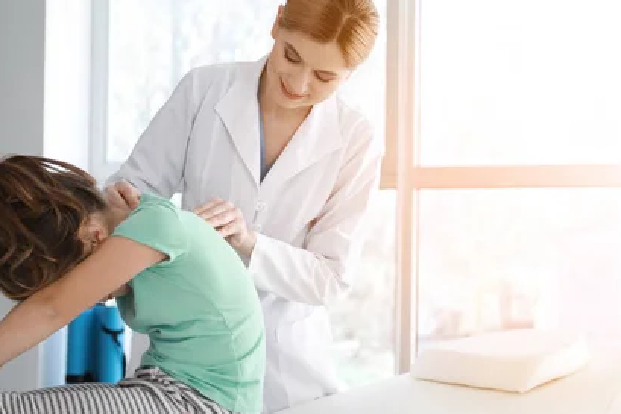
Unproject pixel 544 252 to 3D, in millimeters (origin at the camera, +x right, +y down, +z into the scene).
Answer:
(722, 141, 3118)

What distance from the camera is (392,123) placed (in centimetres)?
321

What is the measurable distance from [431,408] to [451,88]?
1.66m

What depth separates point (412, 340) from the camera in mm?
3216

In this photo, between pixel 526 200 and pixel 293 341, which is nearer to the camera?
pixel 293 341

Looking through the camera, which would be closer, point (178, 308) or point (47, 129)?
point (178, 308)

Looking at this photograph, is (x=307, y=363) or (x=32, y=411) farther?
(x=307, y=363)

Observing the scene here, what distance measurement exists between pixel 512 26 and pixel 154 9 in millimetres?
1264

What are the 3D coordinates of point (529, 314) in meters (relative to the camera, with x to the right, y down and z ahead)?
(0.68, 0.34, 3.14)

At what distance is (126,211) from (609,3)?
1932 mm

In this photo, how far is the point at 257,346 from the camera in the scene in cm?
162

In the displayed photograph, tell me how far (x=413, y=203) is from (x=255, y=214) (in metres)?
1.20

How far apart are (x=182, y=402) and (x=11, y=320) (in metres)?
0.28

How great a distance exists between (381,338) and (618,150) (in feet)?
3.15

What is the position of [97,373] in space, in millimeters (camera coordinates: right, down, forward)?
(-697, 547, 3326)

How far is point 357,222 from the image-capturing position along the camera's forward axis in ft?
6.86

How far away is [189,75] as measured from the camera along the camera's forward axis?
85.6 inches

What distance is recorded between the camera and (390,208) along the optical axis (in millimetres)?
3298

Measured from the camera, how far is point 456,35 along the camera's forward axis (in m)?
3.24

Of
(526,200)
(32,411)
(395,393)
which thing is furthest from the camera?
(526,200)

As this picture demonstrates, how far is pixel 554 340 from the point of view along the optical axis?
1998mm

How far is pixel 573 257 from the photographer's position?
3.09m

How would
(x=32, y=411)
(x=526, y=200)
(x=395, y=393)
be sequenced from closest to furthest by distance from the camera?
(x=32, y=411)
(x=395, y=393)
(x=526, y=200)
